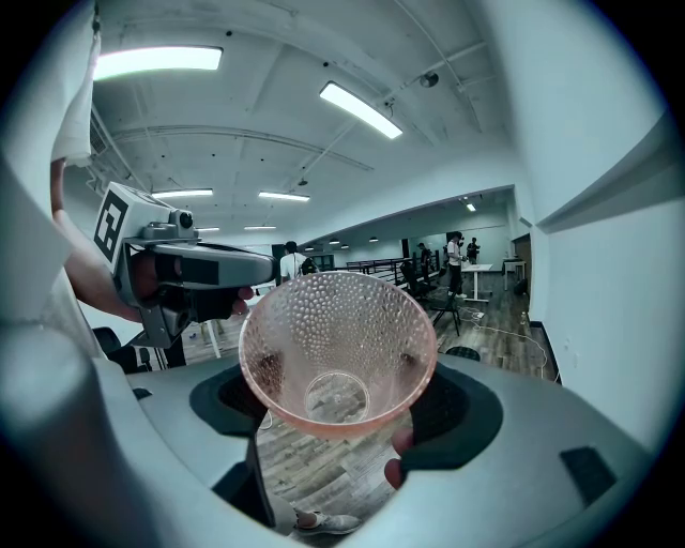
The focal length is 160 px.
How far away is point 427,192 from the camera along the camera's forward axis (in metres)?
2.774

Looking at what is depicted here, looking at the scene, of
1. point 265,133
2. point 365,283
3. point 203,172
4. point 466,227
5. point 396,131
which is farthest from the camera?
point 466,227

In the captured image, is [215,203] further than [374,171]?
Yes

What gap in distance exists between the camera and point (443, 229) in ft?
16.141

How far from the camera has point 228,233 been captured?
19.122 feet

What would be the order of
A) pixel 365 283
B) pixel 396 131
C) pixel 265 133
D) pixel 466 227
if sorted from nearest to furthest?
pixel 365 283, pixel 396 131, pixel 265 133, pixel 466 227

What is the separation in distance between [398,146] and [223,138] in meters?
3.483

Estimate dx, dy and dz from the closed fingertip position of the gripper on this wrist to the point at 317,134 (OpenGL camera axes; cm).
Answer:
(-38.0, 256.7, -232.6)

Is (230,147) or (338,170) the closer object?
(230,147)

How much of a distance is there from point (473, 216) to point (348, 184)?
164.83 inches

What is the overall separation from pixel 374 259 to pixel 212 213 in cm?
666.0

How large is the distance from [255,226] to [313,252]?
2661mm

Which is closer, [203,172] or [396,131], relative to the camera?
[396,131]

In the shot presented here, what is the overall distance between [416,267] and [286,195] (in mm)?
4405

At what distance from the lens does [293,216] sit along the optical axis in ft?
21.664

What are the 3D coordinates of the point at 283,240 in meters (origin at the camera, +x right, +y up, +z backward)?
(-2.241, 1.273, -6.310)

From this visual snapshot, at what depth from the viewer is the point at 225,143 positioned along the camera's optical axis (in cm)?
231.0

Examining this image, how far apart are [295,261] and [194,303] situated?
252.6 cm

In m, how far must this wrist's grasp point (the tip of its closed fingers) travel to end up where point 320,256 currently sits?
5.730

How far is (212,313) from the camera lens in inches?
5.94

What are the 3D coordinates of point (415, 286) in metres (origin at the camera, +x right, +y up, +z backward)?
(1.733, -0.328, -3.431)

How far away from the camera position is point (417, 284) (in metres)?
3.481

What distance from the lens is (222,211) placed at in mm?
5477

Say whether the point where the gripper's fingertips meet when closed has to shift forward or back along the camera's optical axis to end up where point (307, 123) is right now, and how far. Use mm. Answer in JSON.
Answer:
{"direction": "forward", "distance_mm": 2032}

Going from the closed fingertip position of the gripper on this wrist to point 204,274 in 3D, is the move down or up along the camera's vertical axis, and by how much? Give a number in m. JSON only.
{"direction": "up", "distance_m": 0.051}

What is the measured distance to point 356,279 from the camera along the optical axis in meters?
0.091

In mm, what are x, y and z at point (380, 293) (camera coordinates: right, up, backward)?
(23, -12, -87)
